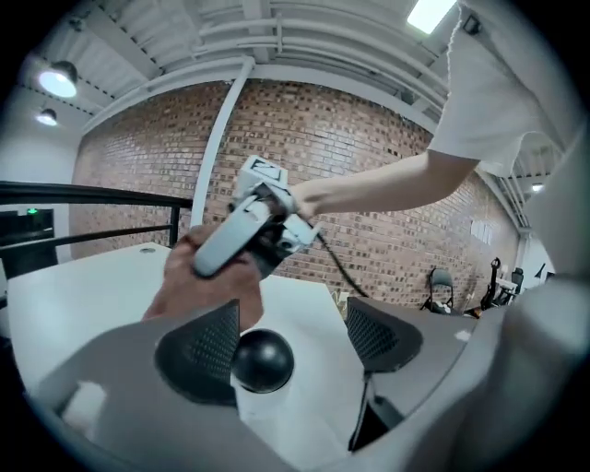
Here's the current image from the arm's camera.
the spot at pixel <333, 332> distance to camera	26 cm
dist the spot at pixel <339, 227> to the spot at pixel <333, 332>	97 cm
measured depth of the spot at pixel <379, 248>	117 cm
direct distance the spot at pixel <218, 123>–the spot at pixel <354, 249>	156 cm
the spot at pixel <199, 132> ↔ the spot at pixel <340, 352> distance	176 cm
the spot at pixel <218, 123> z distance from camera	87 cm
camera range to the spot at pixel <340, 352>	21 cm
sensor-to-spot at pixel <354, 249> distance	116 cm
